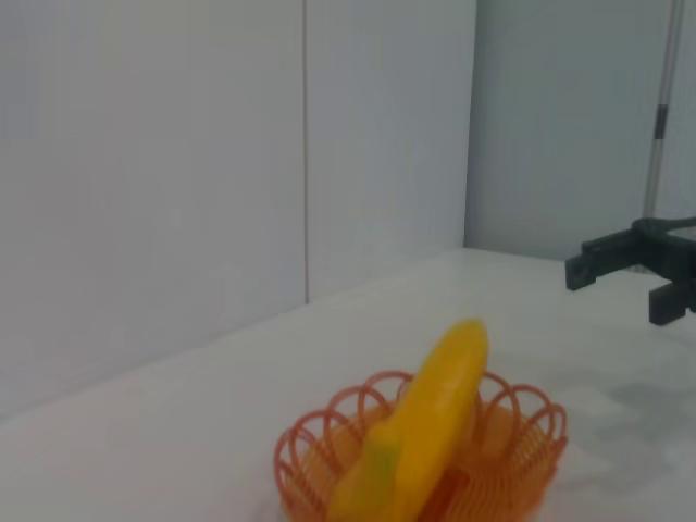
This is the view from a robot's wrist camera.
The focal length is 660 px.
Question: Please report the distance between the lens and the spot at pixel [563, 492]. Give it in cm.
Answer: 37.0 centimeters

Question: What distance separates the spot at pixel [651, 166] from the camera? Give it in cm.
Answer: 86.0 centimeters

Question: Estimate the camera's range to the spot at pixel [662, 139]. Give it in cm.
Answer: 84.7 centimeters

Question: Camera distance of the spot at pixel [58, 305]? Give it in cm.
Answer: 46.7 centimeters

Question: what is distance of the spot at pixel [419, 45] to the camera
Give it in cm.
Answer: 81.3 centimeters

